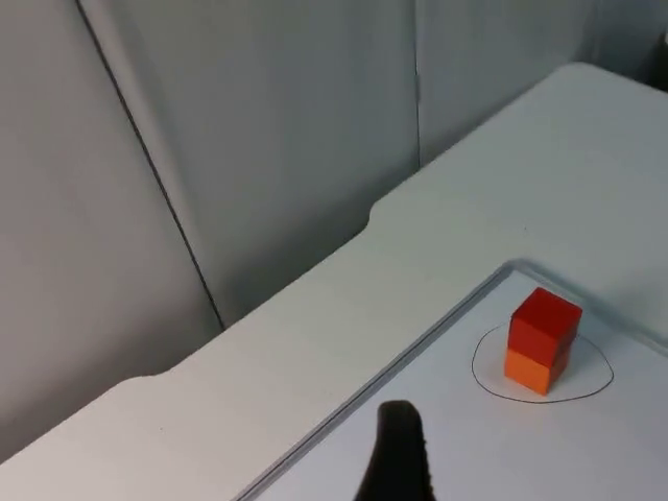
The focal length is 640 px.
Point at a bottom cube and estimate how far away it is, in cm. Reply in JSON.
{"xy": [525, 371], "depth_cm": 68.6}
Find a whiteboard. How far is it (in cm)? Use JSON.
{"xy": [599, 446], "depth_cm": 64.7}
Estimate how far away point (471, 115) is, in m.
1.044
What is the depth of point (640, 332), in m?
0.736
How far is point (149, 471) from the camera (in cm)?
69.7
